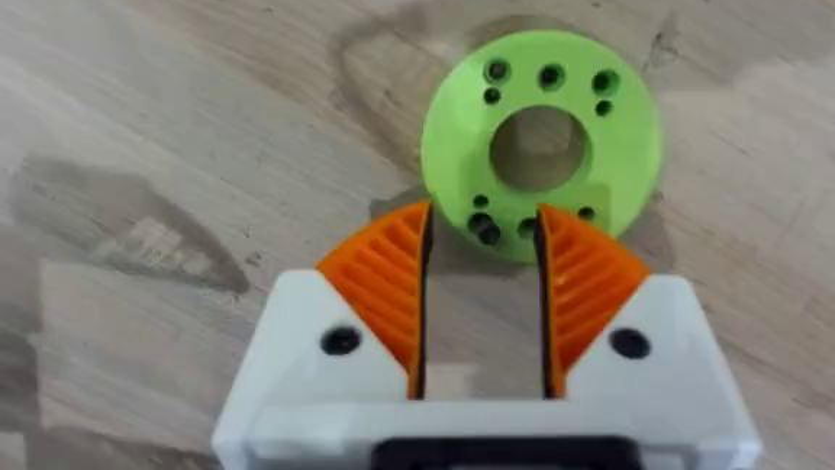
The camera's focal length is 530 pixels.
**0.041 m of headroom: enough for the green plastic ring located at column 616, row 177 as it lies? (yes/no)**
yes

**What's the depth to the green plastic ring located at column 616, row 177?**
0.193 m

